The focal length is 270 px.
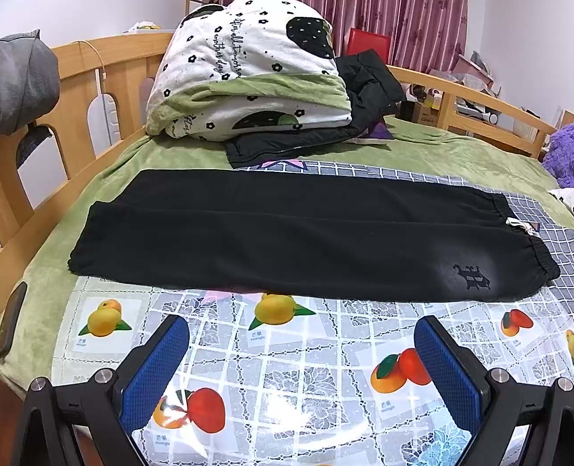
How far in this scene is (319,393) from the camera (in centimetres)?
25.5

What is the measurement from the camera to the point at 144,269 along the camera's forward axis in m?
0.37

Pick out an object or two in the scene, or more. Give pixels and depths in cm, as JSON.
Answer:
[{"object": "folded quilt", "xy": [248, 70], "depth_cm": 62.1}]

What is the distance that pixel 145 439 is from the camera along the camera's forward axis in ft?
0.64

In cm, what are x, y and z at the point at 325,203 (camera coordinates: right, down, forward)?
(7.4, -5.8, 52.7)

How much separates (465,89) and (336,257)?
3.632 feet

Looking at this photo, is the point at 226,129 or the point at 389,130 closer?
the point at 226,129

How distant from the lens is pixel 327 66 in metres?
0.65

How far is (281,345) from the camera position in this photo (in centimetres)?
30.2

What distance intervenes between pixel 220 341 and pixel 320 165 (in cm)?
50.5

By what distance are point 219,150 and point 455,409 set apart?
77.9cm

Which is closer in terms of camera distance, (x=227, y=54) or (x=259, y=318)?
(x=259, y=318)

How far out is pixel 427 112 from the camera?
162.8cm

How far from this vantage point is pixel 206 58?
61.8cm

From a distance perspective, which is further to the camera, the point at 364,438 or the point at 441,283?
the point at 441,283

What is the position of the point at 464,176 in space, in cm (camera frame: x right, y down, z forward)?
(55.4, -18.1, 71.6)

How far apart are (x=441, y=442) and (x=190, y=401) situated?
0.910ft

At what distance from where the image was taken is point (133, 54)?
605 mm
